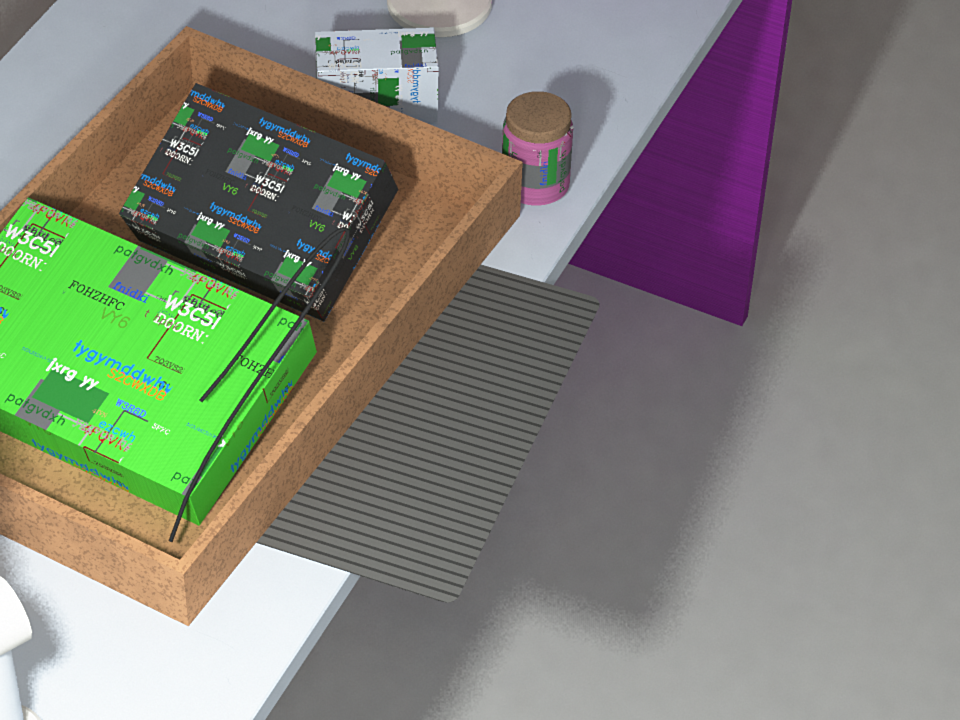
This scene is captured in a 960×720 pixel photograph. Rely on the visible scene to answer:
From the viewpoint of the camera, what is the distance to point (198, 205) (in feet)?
8.46

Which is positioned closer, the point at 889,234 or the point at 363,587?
the point at 363,587

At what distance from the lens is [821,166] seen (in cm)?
375.4

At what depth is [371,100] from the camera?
275.0 cm

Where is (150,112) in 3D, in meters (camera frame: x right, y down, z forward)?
(-0.340, -0.255, 2.742)

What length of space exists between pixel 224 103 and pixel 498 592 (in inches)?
33.88

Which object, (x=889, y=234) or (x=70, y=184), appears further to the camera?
(x=889, y=234)

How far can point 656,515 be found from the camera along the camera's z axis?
130.61 inches

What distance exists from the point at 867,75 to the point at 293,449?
5.712 feet

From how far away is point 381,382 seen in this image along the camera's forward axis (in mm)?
2522

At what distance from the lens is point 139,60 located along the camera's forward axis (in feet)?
9.31

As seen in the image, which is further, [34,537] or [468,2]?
[468,2]

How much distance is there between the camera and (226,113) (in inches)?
102.74

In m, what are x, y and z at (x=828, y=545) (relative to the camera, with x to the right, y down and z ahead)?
(0.432, 0.230, 3.291)

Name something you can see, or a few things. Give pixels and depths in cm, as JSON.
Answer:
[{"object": "jar", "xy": [540, 145], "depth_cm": 263.6}]

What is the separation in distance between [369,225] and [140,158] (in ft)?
0.95

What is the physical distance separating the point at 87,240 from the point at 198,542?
37.0 cm

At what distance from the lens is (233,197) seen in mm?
2574
